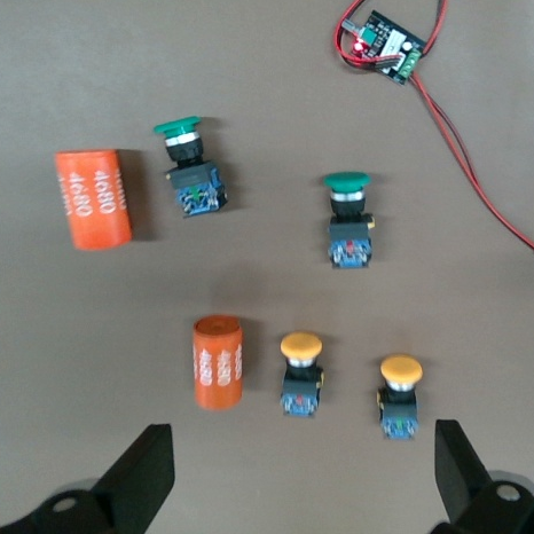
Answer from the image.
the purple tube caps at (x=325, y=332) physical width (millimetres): Purple tube caps not found.
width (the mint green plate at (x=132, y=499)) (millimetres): No mint green plate in view.
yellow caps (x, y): (x=301, y=348)
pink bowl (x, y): Not in this picture.
